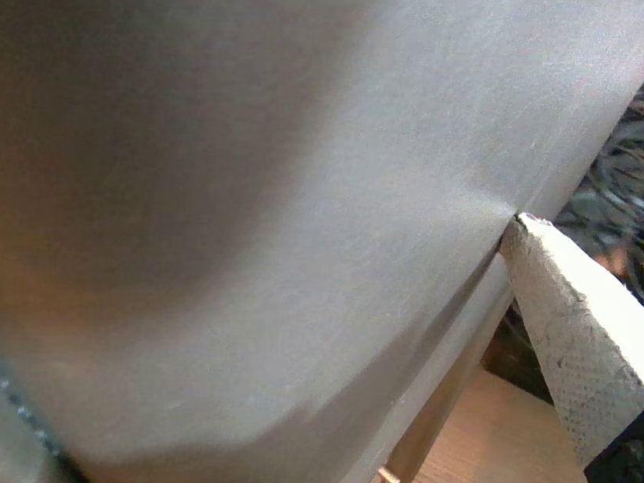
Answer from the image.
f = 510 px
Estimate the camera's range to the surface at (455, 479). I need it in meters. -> ~0.796m
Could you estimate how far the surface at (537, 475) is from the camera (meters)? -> ~0.830m
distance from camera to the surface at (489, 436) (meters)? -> ~0.870m
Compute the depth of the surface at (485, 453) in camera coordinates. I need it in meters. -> ~0.843m
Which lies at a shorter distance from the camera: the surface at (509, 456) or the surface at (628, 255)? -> the surface at (628, 255)
